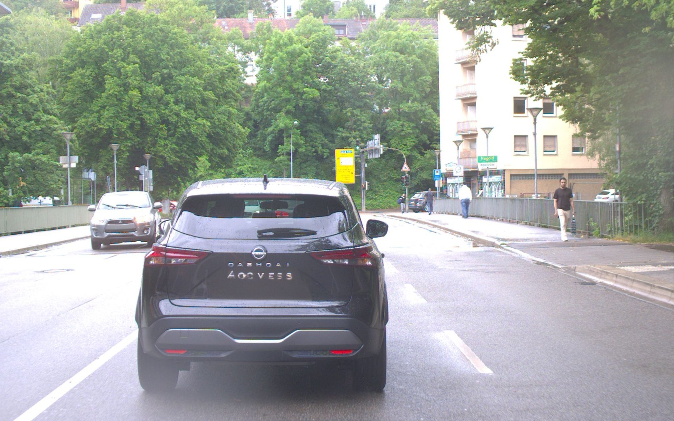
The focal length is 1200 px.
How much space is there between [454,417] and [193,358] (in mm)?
1815

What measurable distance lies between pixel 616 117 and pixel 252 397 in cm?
3054

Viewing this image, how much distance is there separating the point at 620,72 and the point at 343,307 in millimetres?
26281

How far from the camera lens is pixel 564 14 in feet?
103

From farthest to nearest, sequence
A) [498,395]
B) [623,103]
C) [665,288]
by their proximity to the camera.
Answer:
[623,103]
[665,288]
[498,395]

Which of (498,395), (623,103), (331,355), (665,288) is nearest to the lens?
(331,355)

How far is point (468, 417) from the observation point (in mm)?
8251

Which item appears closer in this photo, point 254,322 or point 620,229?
point 254,322

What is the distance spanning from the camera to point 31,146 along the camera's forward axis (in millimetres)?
76645

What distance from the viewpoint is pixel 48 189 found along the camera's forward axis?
74946mm

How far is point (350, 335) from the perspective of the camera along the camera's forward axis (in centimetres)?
792

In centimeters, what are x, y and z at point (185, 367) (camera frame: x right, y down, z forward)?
(-99, 106, 797)

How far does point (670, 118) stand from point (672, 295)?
1549cm

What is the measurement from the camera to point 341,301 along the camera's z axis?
801 centimetres

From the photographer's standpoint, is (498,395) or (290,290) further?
(498,395)

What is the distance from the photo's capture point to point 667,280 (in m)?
17.8

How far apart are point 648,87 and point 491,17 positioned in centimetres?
698

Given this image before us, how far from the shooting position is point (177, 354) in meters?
7.94

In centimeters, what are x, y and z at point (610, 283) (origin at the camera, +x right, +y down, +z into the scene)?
(447, 125, 1952)

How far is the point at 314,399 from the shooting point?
8371 mm

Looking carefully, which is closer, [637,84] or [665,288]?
[665,288]

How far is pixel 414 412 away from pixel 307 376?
2.90ft

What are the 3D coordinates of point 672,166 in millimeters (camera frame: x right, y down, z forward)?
(8652, -1010, 30791)
